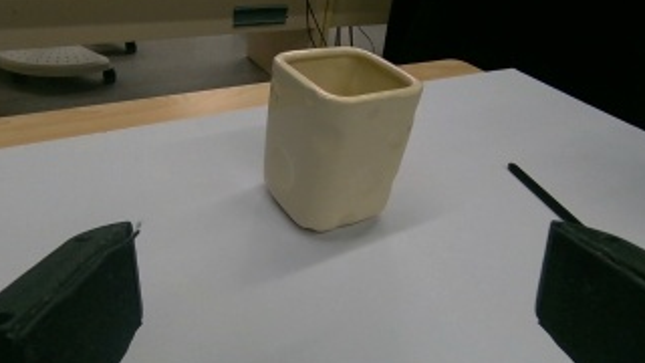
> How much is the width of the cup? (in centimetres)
9.4 cm
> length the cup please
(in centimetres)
13.2 cm
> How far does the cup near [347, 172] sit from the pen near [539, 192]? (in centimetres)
22.5 cm
